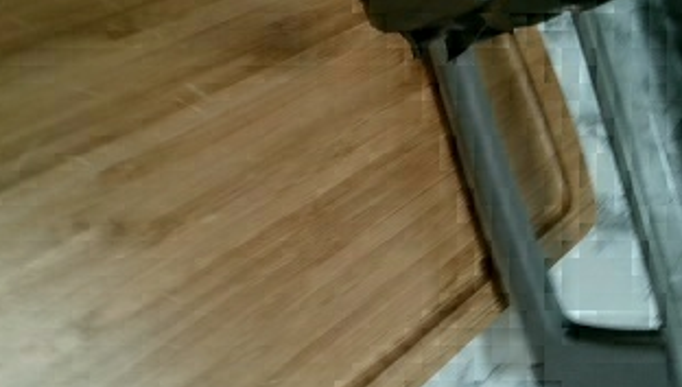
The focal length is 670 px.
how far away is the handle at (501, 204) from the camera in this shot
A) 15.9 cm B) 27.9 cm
B
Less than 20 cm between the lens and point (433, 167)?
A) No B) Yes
A
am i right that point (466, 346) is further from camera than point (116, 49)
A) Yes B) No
A
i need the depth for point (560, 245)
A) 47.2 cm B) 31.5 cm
B
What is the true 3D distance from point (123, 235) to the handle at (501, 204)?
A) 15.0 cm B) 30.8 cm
A
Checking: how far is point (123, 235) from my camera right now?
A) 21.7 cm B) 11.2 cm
A
